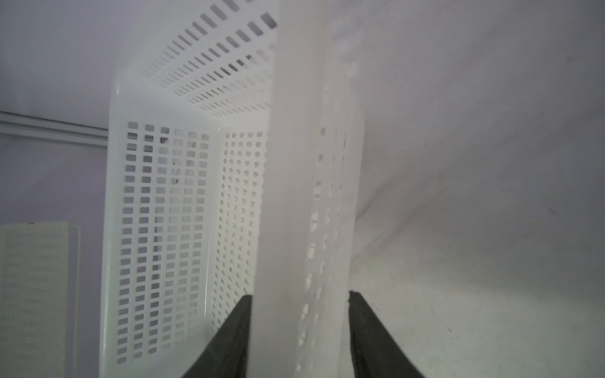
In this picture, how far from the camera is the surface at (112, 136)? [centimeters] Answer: 18.0 cm
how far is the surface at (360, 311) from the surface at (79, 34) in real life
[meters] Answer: 0.356 m
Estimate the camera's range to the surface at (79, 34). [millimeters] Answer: 228 mm
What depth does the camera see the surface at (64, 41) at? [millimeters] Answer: 234 mm
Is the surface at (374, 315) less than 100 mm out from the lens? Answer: yes
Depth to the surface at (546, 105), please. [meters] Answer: 0.088 m
